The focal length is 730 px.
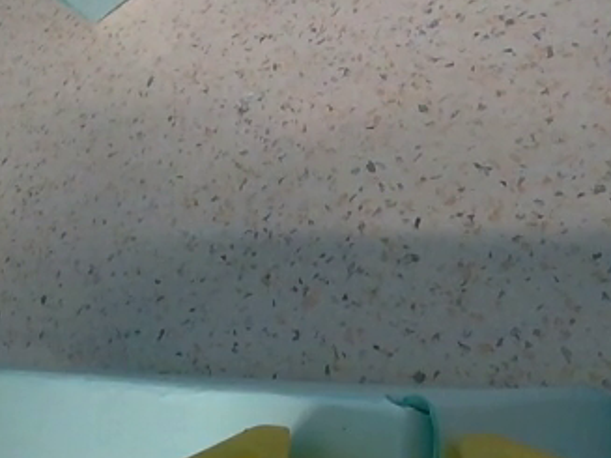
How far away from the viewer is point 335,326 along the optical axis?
23.0cm

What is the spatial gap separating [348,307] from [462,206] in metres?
0.047

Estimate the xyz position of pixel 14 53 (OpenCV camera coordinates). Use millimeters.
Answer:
(-162, -98, 418)

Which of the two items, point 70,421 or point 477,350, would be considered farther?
point 477,350

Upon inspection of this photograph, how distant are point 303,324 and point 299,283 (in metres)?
0.015

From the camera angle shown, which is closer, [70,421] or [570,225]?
[70,421]

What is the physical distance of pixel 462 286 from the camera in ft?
0.691

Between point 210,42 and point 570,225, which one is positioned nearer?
point 570,225

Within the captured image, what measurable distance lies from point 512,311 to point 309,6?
0.525ft

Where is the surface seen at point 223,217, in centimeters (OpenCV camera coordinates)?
(-3.0, -0.4, 27.6)

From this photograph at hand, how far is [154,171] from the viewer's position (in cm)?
30.9

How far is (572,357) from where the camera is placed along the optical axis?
7.29 inches

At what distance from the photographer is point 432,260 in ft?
0.720

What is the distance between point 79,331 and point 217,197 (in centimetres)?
7.6

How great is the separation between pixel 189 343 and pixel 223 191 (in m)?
0.059

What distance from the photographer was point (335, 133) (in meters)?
0.262

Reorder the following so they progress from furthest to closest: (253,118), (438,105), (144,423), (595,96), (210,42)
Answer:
(210,42)
(253,118)
(438,105)
(595,96)
(144,423)

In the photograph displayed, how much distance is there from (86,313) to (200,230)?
59 mm

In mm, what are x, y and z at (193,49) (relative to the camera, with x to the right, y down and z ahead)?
(-49, -80, 329)

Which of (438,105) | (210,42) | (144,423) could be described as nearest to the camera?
(144,423)

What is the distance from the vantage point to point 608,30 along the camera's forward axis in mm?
216

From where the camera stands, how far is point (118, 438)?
0.114m

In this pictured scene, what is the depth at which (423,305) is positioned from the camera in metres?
0.216
